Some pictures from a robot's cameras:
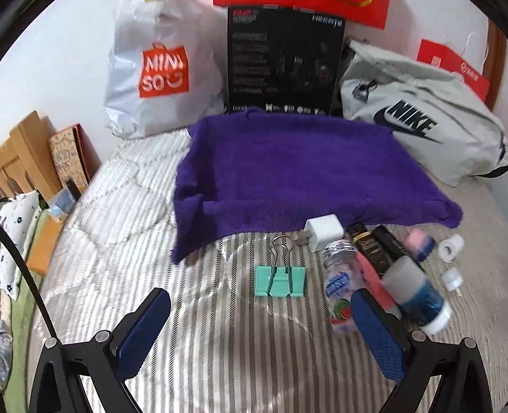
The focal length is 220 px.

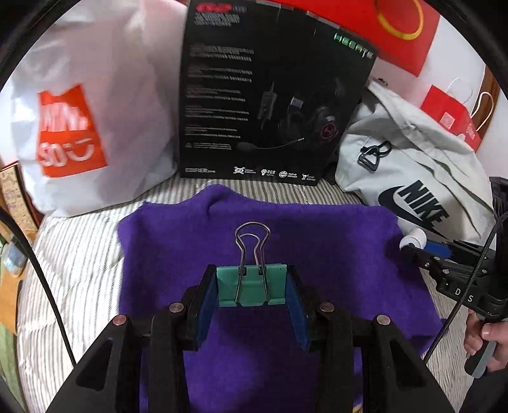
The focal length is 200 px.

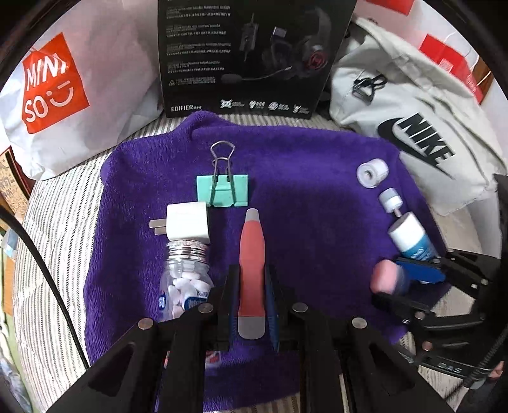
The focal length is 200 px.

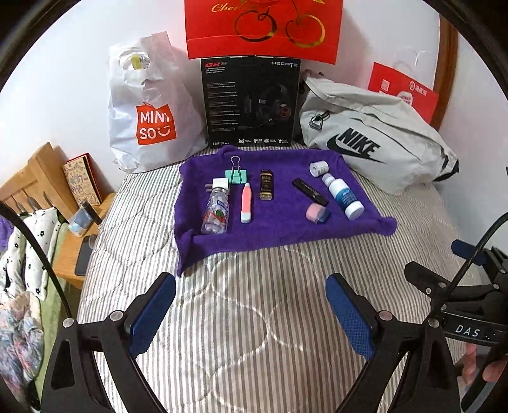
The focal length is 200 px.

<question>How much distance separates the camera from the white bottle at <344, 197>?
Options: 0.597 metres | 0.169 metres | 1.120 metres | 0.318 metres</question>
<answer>0.318 metres</answer>
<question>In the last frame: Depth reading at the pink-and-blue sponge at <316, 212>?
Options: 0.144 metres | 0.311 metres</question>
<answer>0.311 metres</answer>
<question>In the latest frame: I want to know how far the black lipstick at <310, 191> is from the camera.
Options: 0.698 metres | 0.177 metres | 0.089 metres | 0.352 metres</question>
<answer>0.352 metres</answer>
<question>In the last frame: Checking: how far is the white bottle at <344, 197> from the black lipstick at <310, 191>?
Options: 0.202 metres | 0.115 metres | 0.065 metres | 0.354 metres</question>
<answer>0.065 metres</answer>
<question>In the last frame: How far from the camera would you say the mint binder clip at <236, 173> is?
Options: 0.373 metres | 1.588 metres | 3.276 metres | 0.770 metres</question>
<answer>0.373 metres</answer>
